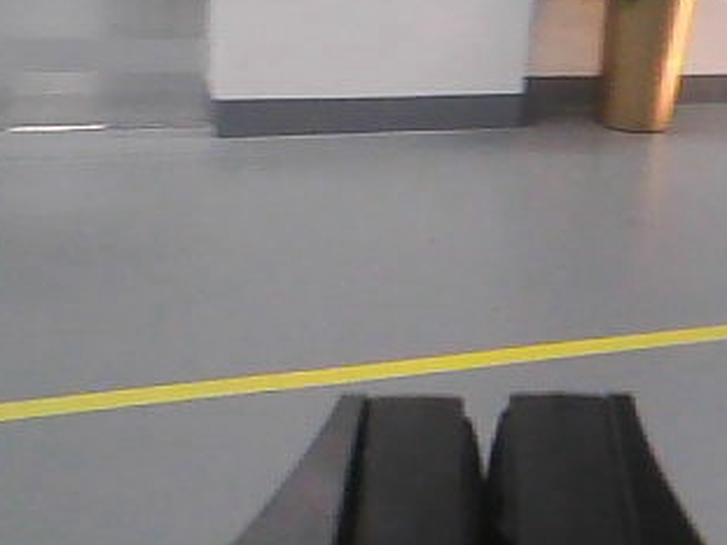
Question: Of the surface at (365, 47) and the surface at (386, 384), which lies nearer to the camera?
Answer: The surface at (386, 384)

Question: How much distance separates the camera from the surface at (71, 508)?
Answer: 1.71m

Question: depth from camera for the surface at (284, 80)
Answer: 3.35m

